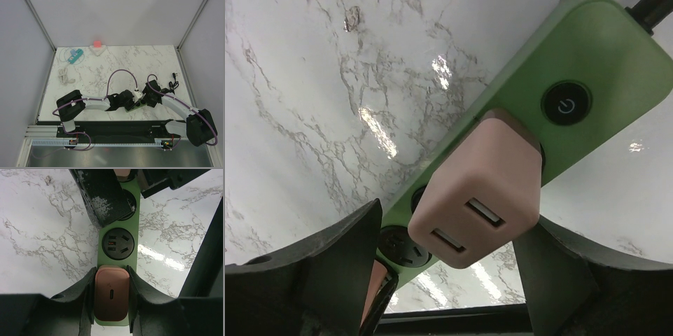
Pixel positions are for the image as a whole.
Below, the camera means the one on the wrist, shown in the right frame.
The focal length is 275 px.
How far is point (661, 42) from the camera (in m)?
0.107
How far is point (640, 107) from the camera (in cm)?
9.6
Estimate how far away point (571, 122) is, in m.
0.101
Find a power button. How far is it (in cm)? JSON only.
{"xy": [565, 105], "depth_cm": 10.1}
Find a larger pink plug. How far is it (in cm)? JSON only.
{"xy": [477, 189], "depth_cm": 7.4}
